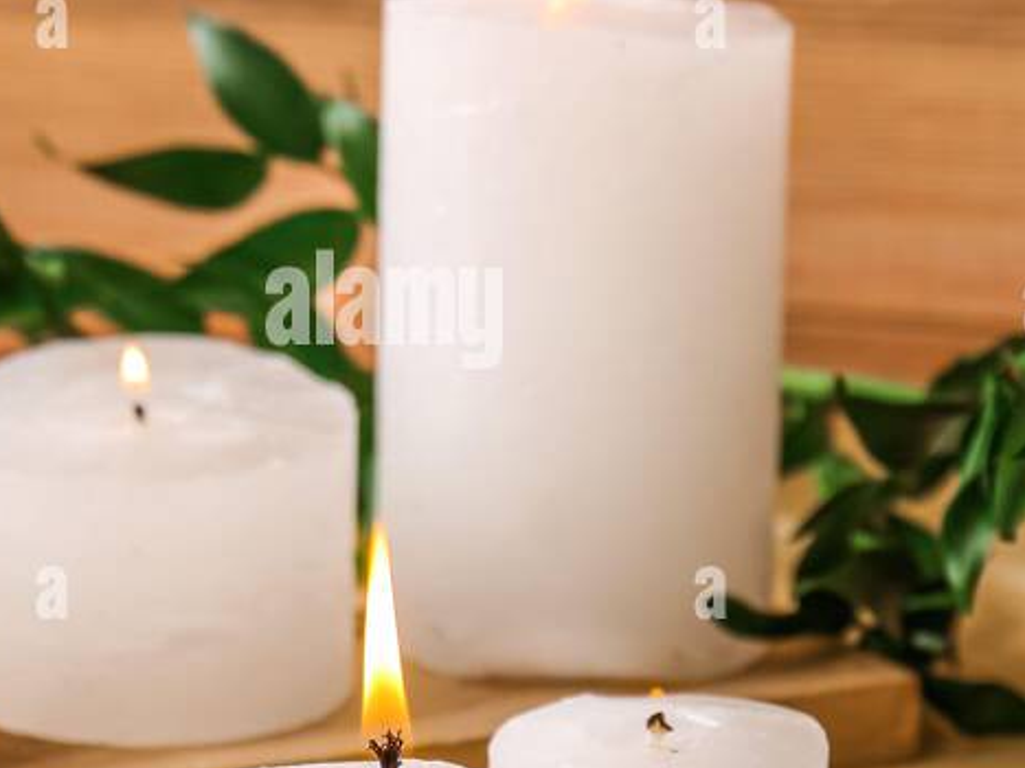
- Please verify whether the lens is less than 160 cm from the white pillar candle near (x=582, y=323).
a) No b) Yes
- b
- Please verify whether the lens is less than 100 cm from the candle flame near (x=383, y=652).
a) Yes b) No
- a
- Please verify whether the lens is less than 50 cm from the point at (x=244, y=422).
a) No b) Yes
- a
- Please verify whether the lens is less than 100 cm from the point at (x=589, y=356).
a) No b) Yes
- b
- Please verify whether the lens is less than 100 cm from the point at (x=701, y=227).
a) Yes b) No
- a
